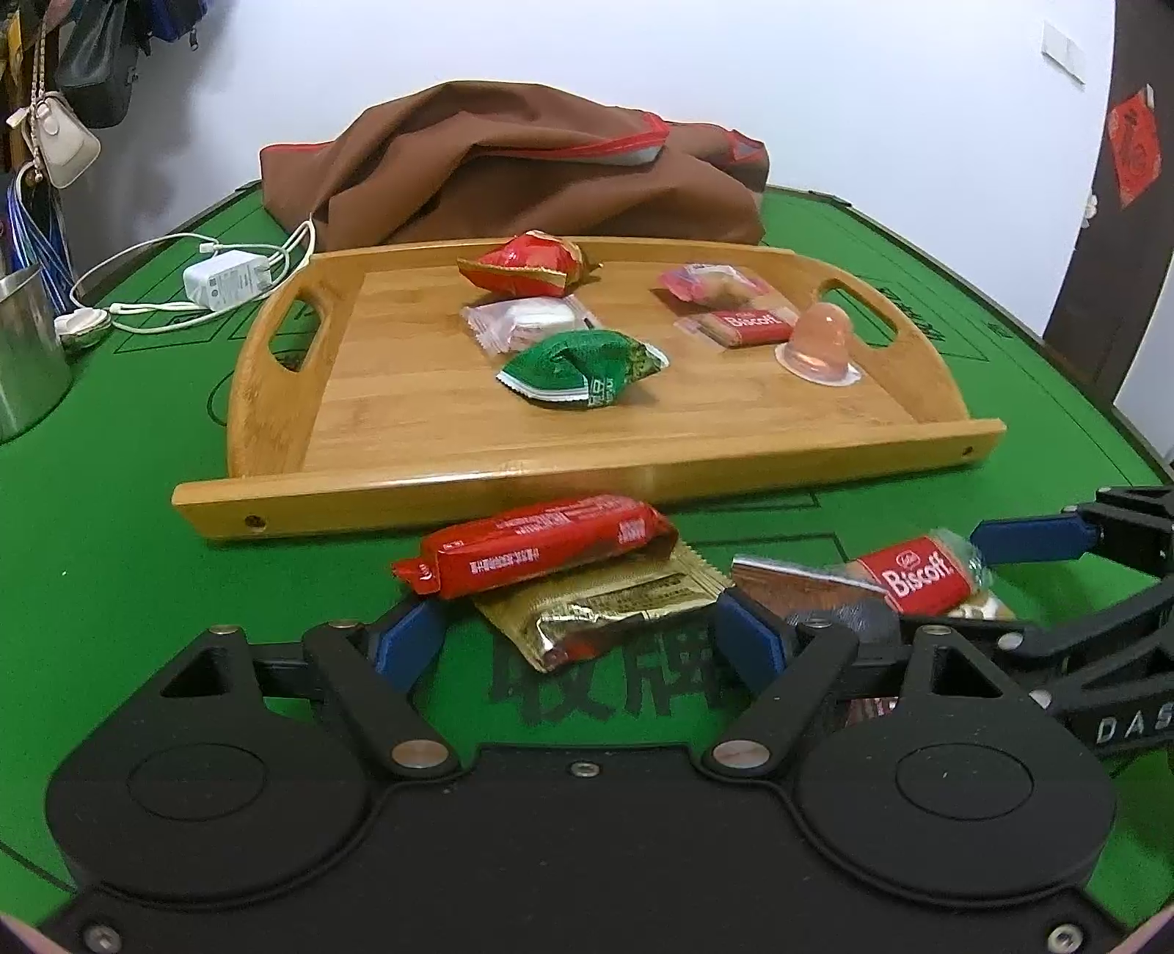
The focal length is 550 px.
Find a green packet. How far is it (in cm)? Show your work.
Location: (580, 364)
Edge pixels: (500, 368), (662, 368)
Span in pixels = 662 - 500 = 162 px
True span ~ 7.1 cm
Depth = focal length * true span / span in pixels = 550 * 7.1 / 162 = 24.1 cm
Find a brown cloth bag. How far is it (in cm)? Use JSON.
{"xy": [514, 169], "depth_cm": 34.9}
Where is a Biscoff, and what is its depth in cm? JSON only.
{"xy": [745, 327], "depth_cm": 29.6}
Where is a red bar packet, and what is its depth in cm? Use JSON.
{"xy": [536, 544], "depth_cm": 15.2}
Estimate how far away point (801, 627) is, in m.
0.10
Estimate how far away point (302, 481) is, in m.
0.16
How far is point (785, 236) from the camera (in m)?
0.55
